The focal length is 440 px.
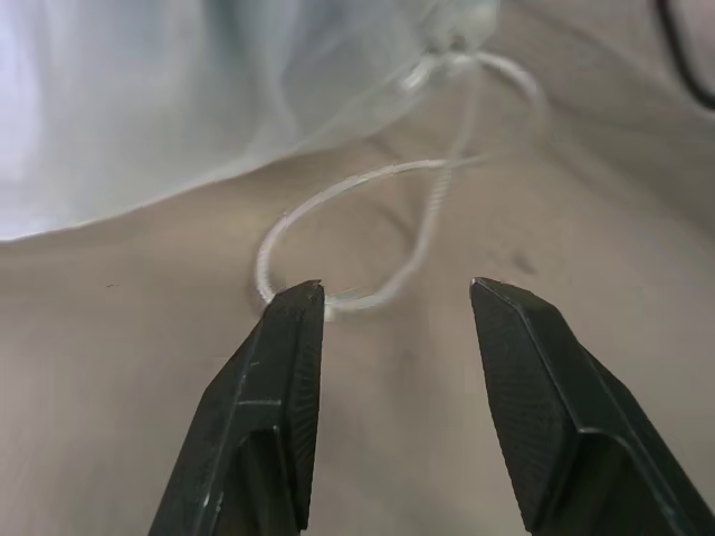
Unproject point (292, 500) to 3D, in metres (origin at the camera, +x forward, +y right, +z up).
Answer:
(0.068, -0.010, -0.036)

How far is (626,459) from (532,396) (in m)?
0.015

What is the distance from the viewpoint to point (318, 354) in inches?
3.20

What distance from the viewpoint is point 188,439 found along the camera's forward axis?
0.062 metres

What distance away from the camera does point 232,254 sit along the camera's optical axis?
0.134 meters

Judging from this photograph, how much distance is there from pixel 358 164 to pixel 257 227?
0.042 meters

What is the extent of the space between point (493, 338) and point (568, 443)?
28mm

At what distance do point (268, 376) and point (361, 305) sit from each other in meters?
0.061

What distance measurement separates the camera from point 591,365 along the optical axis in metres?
0.066

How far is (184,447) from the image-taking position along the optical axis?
6.1cm

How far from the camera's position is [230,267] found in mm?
132

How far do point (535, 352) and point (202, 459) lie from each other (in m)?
0.051

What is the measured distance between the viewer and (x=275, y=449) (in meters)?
0.061

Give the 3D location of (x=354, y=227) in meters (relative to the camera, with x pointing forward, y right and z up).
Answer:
(0.145, -0.001, 0.014)

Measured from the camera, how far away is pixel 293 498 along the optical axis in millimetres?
67

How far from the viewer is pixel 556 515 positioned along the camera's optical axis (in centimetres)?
6.5

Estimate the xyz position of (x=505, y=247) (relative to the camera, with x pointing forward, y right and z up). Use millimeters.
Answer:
(152, 51, 7)
